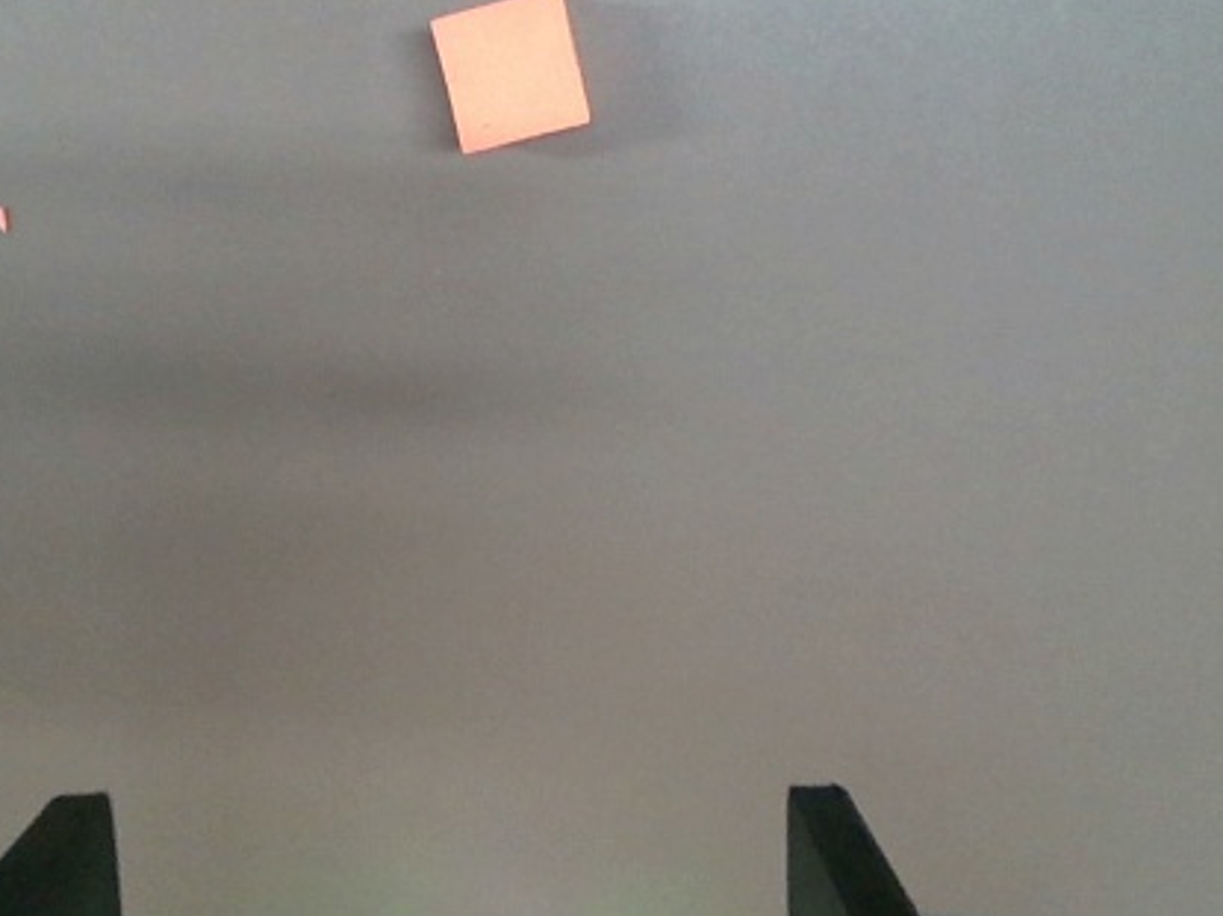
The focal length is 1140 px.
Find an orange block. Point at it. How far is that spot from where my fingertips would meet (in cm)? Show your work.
Where the fingertips would meet: pixel (453, 805), depth ≈ 16.4 cm
Orange block: pixel (511, 69), depth ≈ 50.9 cm
Forward = object depth − fingertip depth = 50.9 − 16.4 = 34.5 cm
Right of the fingertips ≈ 0.3 cm
Down from the fingertips ≈ -20.3 cm
Straight-line distance = √(forward² + right² + down²) = √(34.5² + 0.3² + (-20.3)²) = 40.0 cm
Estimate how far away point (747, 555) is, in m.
0.631
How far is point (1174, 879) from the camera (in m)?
0.673
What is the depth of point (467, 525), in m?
0.638
